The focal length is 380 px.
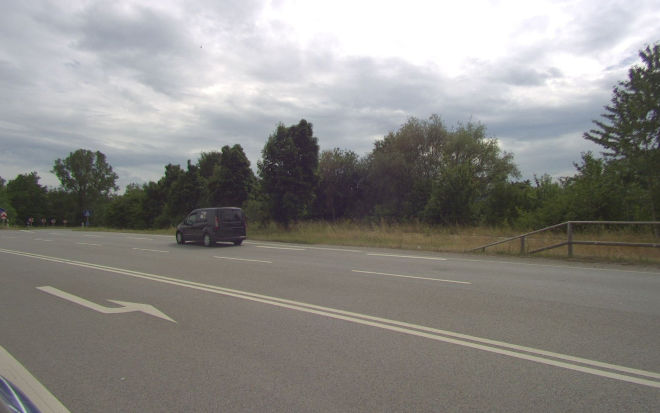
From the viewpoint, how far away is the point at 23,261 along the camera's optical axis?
1297 cm

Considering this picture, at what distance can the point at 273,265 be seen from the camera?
11478 millimetres

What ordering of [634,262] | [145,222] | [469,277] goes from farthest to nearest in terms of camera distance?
[145,222]
[634,262]
[469,277]

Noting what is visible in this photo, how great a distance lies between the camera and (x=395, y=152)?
3341cm

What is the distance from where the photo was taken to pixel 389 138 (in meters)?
37.5

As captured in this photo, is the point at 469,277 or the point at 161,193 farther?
the point at 161,193

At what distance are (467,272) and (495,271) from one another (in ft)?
2.30

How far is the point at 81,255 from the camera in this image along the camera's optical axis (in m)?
15.0

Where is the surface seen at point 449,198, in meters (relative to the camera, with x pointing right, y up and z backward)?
(8.46, 0.57, -27.36)

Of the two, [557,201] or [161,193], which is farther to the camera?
[161,193]

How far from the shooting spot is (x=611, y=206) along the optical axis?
907 inches

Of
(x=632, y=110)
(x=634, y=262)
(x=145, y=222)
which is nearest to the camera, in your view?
(x=634, y=262)

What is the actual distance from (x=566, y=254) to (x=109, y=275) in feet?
42.4

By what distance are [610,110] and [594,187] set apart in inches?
170

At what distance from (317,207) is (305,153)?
38.8 feet

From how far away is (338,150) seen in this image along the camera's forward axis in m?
40.5

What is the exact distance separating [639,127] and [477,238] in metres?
8.39

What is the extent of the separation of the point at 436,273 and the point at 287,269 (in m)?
3.93

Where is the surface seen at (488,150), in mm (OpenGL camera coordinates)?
(13543, 4683, -33207)

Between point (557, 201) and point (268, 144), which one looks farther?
point (268, 144)

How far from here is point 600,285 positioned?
7.59 meters

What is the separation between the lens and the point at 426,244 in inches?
718

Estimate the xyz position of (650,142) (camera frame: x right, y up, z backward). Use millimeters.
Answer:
(14001, 2744, -17109)
